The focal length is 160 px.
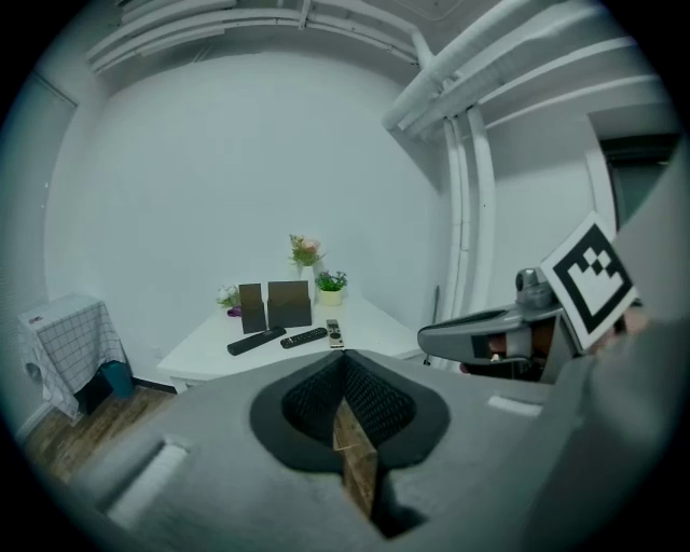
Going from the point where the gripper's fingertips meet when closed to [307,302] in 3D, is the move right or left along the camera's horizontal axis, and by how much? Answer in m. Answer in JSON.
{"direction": "left", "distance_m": 0.151}

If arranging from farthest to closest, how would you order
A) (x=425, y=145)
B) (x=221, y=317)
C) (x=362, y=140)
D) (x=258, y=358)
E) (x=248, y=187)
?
(x=425, y=145) > (x=362, y=140) > (x=248, y=187) > (x=221, y=317) > (x=258, y=358)

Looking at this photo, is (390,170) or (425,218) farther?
(425,218)

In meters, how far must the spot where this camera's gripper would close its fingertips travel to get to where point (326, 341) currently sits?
0.42

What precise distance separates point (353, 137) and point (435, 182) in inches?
29.65

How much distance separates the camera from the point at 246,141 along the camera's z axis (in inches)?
28.01

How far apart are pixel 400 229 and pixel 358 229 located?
32.2 cm

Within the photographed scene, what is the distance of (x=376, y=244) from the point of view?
104.0 cm

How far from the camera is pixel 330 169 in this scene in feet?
2.92

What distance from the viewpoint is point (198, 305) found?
73.8 cm

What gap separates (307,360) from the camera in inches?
3.65

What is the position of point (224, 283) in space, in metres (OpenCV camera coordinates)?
(-0.669, 0.057, 0.780)

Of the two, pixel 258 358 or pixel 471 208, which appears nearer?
pixel 258 358

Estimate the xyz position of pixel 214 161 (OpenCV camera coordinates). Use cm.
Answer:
(-75.6, -64.3, 67.1)

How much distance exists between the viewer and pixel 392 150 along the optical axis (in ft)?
3.29

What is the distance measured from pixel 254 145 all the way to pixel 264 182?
0.859ft

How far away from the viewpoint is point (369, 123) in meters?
0.92

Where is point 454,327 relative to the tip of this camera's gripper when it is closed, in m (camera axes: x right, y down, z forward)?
(0.093, -0.003, 0.020)

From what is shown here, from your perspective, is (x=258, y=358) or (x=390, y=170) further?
(x=390, y=170)

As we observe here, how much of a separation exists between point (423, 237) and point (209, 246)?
4.616 feet

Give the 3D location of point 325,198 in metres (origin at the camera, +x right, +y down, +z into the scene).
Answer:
(-0.121, -0.435, 0.903)

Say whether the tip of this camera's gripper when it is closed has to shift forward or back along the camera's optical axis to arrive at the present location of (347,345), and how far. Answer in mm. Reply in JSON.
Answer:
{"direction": "forward", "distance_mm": 367}

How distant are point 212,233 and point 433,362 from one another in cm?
163.1

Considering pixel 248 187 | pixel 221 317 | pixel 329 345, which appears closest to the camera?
pixel 329 345

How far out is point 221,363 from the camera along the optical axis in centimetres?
32.7

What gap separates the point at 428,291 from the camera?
1.24 m

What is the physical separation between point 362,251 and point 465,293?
671 mm
